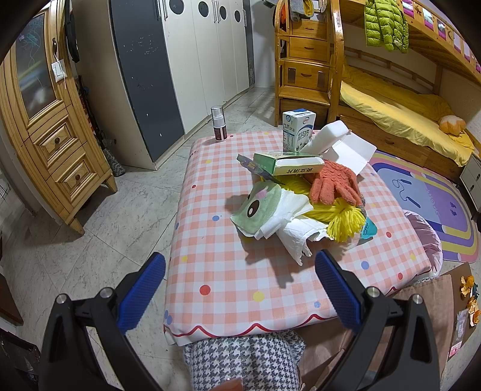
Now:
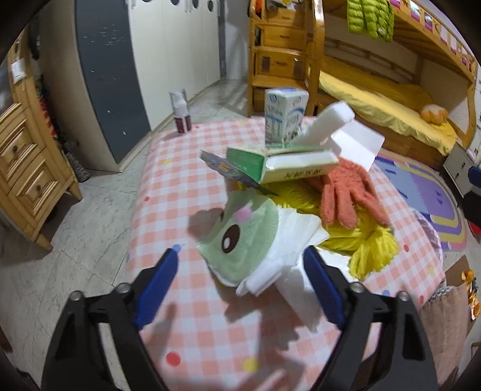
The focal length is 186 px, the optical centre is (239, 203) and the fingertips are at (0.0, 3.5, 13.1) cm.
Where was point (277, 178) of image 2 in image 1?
[282, 173]
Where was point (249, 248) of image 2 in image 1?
[264, 212]
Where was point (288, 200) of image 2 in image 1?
[291, 187]
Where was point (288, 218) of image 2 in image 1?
[287, 195]
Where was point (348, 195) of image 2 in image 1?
[331, 185]
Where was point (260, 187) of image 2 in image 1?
[274, 179]
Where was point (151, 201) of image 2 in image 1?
[197, 188]
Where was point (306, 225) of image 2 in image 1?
[298, 200]
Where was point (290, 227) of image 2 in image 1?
[288, 200]
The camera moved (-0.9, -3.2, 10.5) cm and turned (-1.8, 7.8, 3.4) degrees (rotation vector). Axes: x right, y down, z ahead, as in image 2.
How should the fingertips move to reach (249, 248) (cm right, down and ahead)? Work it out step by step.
Match in image 1: (264, 212)
Lens distortion: small
Corrected for the turn = (264, 212) rotated by (1.8, -7.8, -3.4) degrees = (239, 205)
Disparity in y = 205 − 248 = -43 px
Pixels from centre = 205 − 203 = 2 px
Depth = (focal length × move down − pixels from centre × move ahead) / disparity = (186 × (-3.2) − 2 × 10.5) / (-43) = (-595.2 − 21) / (-43) = -616.2 / (-43) = 14.3 cm
Right of the camera = (x − centre x) × depth / focal length = (249 − 239) × 14.3 / 186 = 0.8 cm
Down from the camera = (y − centre y) × depth / focal length = (248 − 203) × 14.3 / 186 = 3.5 cm
From the fingertips = (right, down, depth) − fingertips = (0.8, 3.5, 14.3) − (0.0, 3.5, 13.1) = (0.8, 0.0, 1.2) cm
Between the fingers? maybe
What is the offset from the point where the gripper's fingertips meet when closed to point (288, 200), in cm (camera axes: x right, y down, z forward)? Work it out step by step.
Match in image 1: (291, 187)
Lens distortion: small
Corrected for the turn = (291, 187) rotated by (1.8, -7.8, -3.4) degrees = (264, 179)
Disparity in x = 264 − 288 = -24 px
Pixels from centre = 264 − 239 = 25 px
Depth = (focal length × move right − pixels from centre × move ahead) / disparity = (186 × (-0.9) − 25 × 10.5) / (-24) = (-167.4 − 262.5) / (-24) = -429.9 / (-24) = 17.9 cm
Right of the camera = (x − centre x) × depth / focal length = (288 − 239) × 17.9 / 186 = 4.7 cm
Down from the camera = (y − centre y) × depth / focal length = (200 − 203) × 17.9 / 186 = -0.3 cm
From the fingertips = (right, down, depth) − fingertips = (4.7, -0.3, 17.9) − (0.0, 3.5, 13.1) = (4.7, -3.8, 4.8) cm
Between the fingers? no
